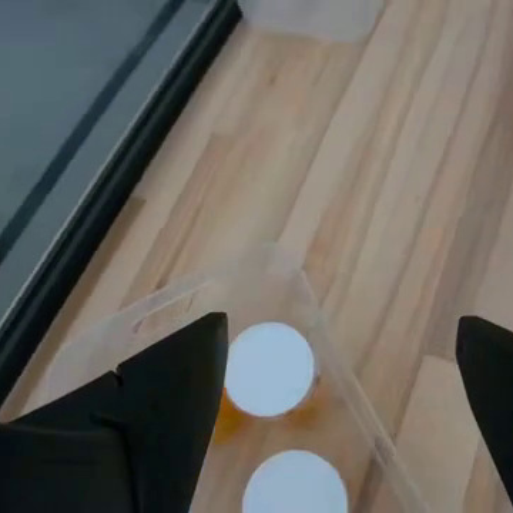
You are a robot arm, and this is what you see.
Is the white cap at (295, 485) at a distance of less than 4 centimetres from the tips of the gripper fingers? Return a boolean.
False
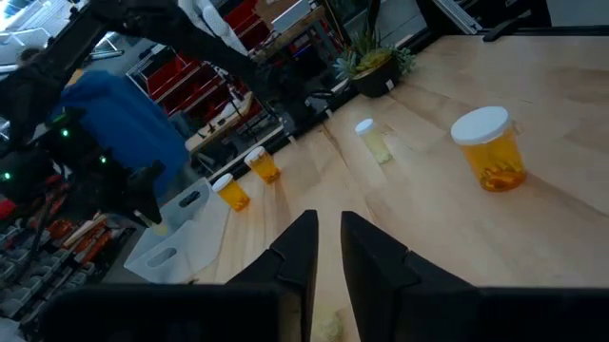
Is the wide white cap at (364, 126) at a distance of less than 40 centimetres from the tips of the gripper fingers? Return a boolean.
True
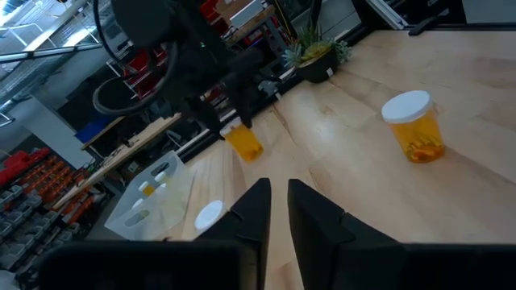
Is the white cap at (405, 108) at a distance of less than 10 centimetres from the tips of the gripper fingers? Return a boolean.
False
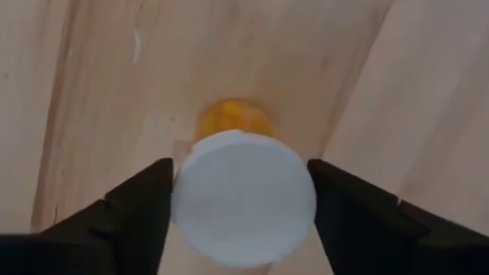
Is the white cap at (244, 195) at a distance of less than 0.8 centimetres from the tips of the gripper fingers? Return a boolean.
False
